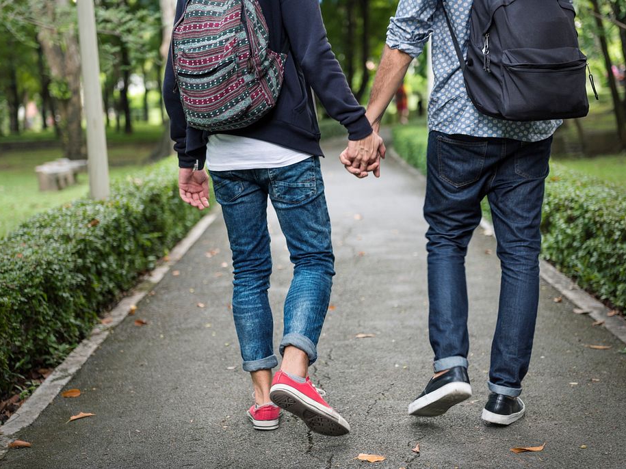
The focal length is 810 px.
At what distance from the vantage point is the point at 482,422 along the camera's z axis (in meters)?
3.42

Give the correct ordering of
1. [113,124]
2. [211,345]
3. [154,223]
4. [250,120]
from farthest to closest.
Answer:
[113,124], [154,223], [211,345], [250,120]

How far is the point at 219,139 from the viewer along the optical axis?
10.5ft

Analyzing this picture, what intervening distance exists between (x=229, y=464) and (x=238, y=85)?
4.77ft

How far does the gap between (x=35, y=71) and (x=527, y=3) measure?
39.5 metres

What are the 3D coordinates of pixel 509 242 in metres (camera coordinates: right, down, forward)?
(0.78, 0.03, 3.23)

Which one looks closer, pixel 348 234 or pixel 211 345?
pixel 211 345

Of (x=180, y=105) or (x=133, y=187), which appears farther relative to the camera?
(x=133, y=187)

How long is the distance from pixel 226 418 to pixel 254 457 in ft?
1.62

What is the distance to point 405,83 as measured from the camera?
4871 centimetres

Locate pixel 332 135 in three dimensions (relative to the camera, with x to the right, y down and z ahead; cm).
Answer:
(73, -365, 2964)

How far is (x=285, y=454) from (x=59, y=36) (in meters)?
6.93

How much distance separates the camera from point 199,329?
534 centimetres

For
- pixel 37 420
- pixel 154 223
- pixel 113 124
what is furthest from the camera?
pixel 113 124

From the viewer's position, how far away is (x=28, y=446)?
346 centimetres

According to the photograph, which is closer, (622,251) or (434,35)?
(434,35)

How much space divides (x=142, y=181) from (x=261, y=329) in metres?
5.69

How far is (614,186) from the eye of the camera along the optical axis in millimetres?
7084

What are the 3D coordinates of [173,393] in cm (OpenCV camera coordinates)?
(-70, 80, 407)

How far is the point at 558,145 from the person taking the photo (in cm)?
1729

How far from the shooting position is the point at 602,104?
86.6ft

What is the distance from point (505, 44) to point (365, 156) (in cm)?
65

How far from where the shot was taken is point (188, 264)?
7691 millimetres
